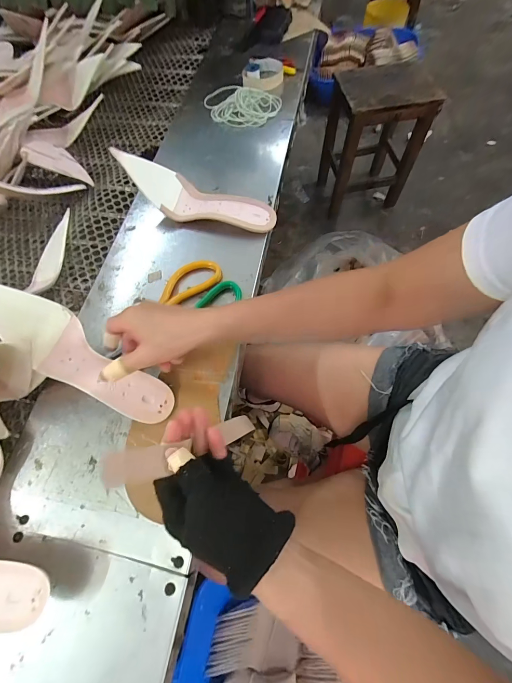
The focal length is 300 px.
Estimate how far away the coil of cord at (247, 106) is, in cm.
57.8
